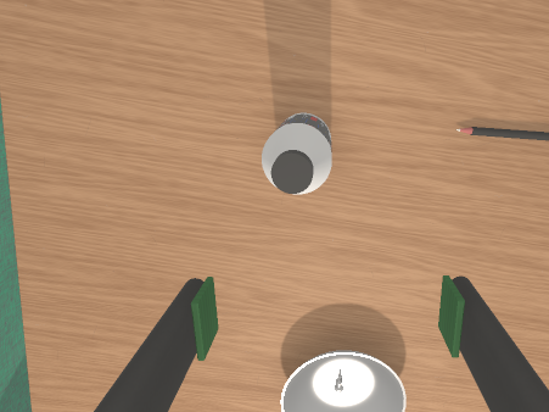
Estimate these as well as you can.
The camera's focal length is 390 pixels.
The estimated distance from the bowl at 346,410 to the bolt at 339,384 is 5 cm.
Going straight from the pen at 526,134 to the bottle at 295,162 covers 27 cm.
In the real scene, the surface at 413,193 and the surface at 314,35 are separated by 19 cm, point to point.
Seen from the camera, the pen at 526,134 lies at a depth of 38 cm.
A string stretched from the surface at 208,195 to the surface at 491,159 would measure 31 cm.
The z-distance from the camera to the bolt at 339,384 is 50 cm.
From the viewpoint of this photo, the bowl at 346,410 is 52 cm away.
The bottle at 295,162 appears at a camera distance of 28 cm.
